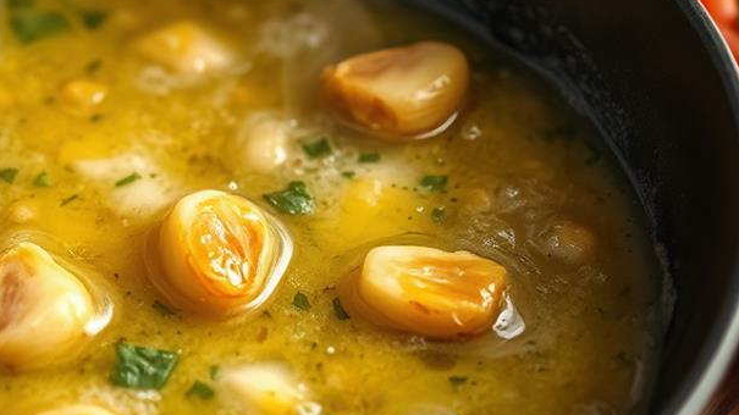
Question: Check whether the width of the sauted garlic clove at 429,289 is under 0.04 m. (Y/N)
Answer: Y.

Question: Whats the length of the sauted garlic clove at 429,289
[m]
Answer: Approximately 0.029 m.

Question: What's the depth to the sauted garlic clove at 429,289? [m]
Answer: Depth: 0.453 m.

